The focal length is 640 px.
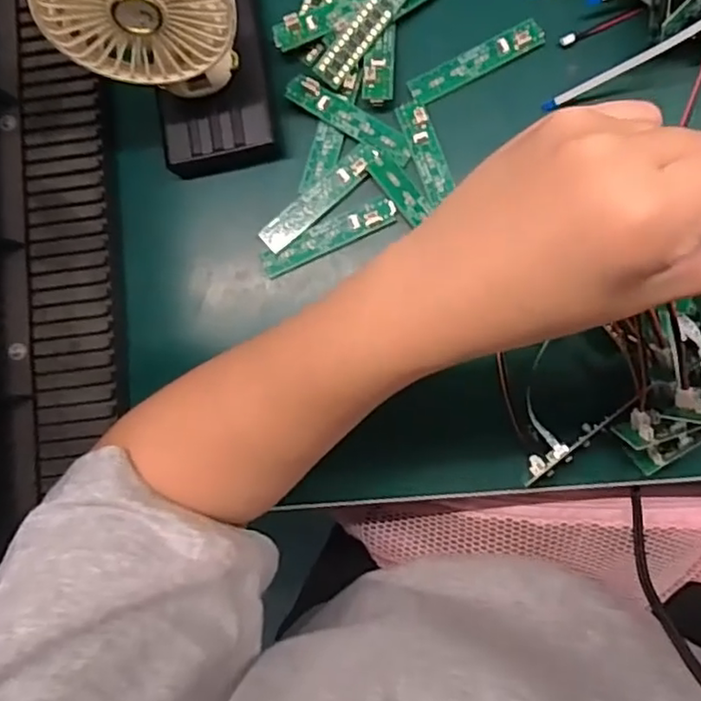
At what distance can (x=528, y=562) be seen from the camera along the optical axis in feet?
1.256

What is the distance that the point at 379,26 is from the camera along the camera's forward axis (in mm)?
365

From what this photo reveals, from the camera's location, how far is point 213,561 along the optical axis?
26.1 cm

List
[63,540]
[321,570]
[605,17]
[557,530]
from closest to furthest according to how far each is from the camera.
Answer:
1. [63,540]
2. [605,17]
3. [557,530]
4. [321,570]

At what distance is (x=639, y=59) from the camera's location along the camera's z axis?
32.7cm

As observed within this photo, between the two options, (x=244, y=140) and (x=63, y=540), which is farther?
(x=244, y=140)

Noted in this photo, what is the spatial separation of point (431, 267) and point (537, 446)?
179 mm

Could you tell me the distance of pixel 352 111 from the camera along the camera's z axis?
0.373 metres

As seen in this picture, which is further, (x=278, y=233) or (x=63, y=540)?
(x=278, y=233)

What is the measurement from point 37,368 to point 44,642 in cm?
19.8

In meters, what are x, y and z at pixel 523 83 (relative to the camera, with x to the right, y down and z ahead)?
(0.103, -0.158, 0.362)

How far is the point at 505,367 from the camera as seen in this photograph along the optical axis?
1.147 feet

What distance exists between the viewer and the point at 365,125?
14.64 inches

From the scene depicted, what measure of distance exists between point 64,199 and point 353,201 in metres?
0.171

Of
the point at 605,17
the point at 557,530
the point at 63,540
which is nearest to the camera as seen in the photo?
the point at 63,540

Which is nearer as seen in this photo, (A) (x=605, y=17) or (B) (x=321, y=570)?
(A) (x=605, y=17)

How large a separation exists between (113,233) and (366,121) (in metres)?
0.165

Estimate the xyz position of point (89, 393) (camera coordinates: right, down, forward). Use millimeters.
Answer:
(-146, 24, 371)

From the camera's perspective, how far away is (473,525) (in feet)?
1.321

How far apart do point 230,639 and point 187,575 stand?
1.53 inches

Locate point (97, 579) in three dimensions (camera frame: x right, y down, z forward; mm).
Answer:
(-91, 82, 243)

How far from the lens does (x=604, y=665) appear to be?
12.36 inches

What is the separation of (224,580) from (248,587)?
2.1 centimetres
